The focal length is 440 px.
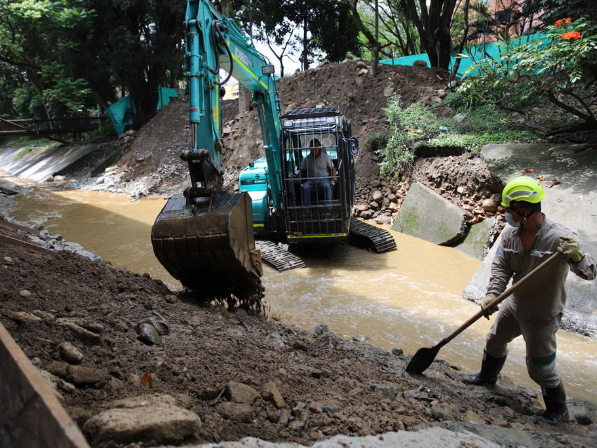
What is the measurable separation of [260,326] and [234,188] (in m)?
9.08

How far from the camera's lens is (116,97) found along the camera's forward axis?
81.5ft

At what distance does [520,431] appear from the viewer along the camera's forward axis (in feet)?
9.45

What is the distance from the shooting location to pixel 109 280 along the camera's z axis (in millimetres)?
4204

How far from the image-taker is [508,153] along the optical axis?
29.1 feet

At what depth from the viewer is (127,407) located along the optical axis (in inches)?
83.0

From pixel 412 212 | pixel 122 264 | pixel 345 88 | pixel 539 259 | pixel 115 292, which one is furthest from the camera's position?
pixel 345 88

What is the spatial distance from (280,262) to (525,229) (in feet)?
15.7

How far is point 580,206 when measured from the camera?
6943 millimetres

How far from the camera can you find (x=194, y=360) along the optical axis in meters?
2.90

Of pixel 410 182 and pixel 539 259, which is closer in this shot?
pixel 539 259

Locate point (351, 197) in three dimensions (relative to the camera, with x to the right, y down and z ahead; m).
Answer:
(1.00, -0.51, 8.30)

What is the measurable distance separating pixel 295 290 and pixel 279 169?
2157 mm

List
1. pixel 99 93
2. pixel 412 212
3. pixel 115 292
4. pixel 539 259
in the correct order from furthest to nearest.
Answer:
pixel 99 93
pixel 412 212
pixel 115 292
pixel 539 259

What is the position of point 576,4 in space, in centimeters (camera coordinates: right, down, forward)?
(584, -461, 937)

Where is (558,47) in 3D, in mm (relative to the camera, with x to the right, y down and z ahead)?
(4730, -3209, 8093)

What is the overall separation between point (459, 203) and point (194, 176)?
22.0 feet

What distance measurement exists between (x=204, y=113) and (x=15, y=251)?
107 inches

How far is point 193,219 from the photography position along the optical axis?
4.03 metres

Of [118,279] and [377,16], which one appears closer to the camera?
[118,279]

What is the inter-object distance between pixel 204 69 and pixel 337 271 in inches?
167

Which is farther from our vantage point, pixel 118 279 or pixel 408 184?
pixel 408 184

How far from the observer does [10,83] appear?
25.2m
